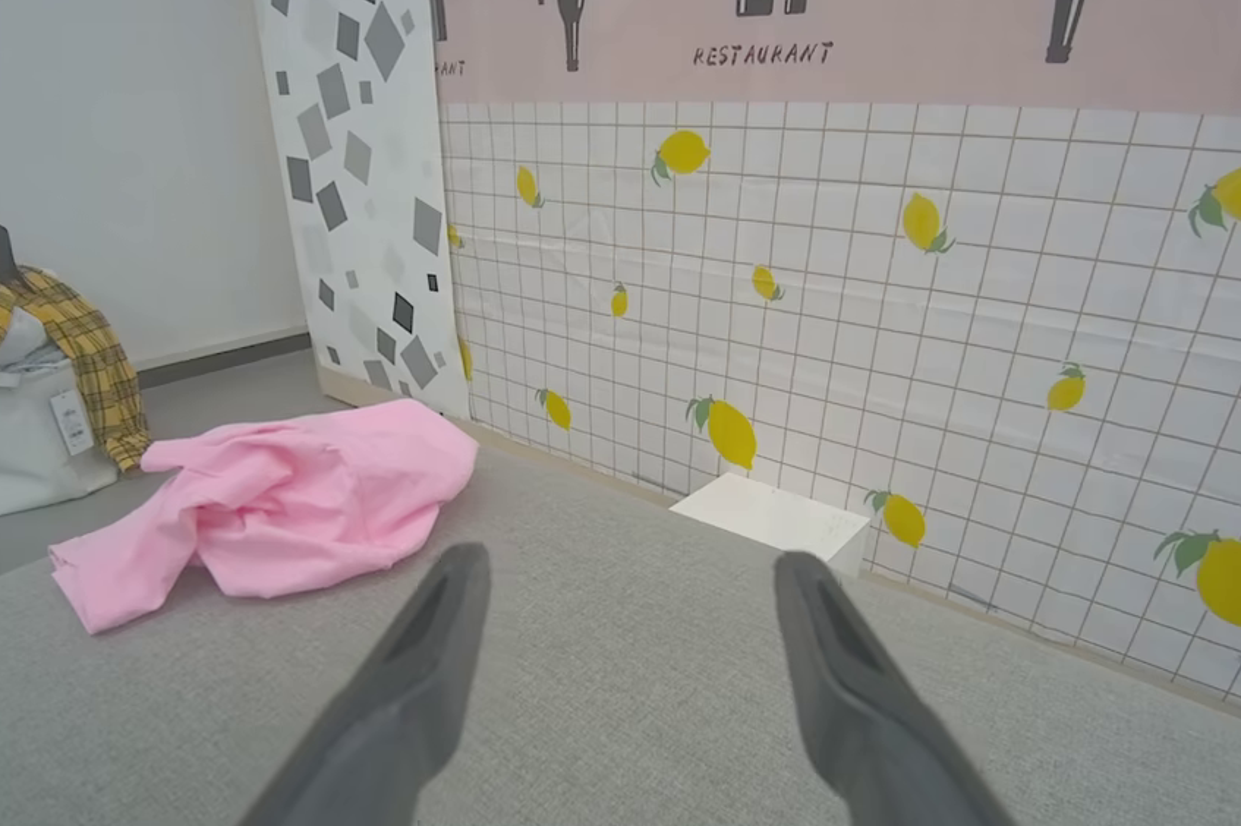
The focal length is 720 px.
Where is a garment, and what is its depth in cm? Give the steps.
Position in the image: (295, 505)
Opposite edges: (247, 425), (281, 593)
Size in the image = sqrt((281 - 247)^2 + (593 - 425)^2) = 171 px
True size: about 9.2 cm
Depth = focal length * true size / size in the image = 720 * 9.2 / 171 = 38.7 cm
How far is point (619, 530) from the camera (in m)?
0.47
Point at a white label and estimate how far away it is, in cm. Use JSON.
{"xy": [68, 406], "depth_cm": 124.6}
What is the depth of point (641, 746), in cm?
30.1
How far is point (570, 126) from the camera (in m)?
0.98
